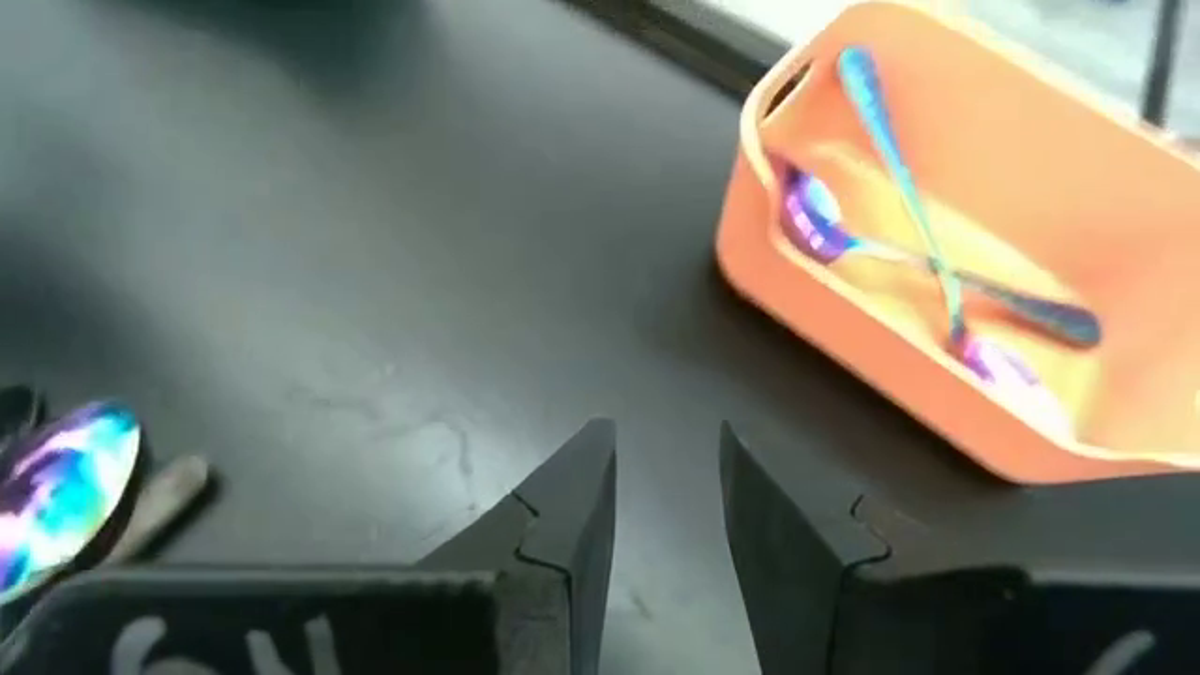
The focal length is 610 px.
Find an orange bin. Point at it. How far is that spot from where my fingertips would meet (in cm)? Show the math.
Where the fingertips would meet: at (669, 445), depth ≈ 10.9 cm
Orange bin: at (844, 347), depth ≈ 24.9 cm
Ahead = object depth − fingertip depth = 24.9 − 10.9 = 14.0 cm
Right of the fingertips ≈ 8.5 cm
Down from the fingertips ≈ -1.6 cm
Straight-line distance = √(ahead² + right² + down²) = √(14.0² + 8.5² + (-1.6)²) = 16.5 cm
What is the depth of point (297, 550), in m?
0.206
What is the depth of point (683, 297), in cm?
27.7
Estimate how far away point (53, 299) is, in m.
0.231
